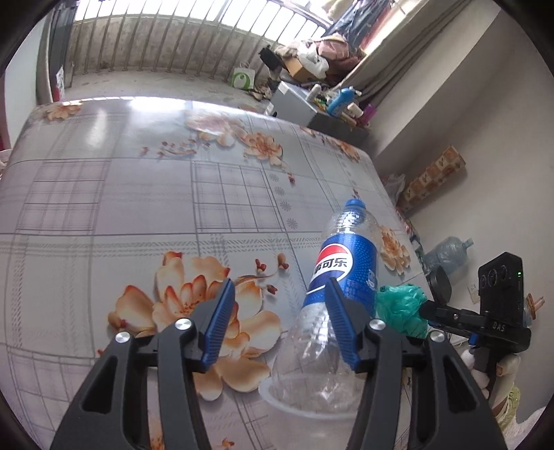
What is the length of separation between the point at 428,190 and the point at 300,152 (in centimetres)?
155.7

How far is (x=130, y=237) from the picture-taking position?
0.151 m

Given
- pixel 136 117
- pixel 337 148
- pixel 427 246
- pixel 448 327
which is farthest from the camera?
pixel 427 246

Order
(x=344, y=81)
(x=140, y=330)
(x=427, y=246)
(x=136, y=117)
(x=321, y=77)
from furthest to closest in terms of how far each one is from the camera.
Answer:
(x=427, y=246), (x=321, y=77), (x=344, y=81), (x=136, y=117), (x=140, y=330)

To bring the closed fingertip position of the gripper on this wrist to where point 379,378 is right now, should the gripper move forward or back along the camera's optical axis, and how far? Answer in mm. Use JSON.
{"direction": "back", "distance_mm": 83}

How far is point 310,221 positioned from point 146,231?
19.2cm

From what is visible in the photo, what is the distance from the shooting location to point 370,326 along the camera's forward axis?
0.235ft

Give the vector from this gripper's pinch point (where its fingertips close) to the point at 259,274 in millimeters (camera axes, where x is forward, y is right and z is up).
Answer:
(65, -16, -4)

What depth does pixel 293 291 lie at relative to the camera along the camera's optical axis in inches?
7.91

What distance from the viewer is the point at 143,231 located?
16.0cm

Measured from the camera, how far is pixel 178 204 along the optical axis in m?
0.192

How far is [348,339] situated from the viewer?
0.073m

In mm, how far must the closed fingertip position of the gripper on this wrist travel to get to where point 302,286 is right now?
86

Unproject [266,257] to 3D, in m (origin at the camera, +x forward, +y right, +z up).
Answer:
(0.210, -0.011, -0.024)

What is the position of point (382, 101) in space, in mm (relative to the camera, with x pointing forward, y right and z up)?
(1164, 746, 931)

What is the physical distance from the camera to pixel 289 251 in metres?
0.226

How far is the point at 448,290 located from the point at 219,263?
154.3 centimetres

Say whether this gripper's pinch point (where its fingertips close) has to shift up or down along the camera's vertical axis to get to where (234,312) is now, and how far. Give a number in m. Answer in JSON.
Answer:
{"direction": "down", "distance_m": 0.031}

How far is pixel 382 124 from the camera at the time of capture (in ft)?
3.974

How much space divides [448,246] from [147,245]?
1722 millimetres

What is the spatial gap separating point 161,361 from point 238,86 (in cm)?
221.7

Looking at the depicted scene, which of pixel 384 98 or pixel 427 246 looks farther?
pixel 427 246

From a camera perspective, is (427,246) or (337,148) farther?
(427,246)

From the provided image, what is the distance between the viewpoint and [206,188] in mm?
219

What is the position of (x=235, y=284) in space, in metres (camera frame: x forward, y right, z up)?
(0.179, -0.036, -0.044)

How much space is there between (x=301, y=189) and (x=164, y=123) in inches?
8.72

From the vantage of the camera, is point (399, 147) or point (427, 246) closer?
point (399, 147)
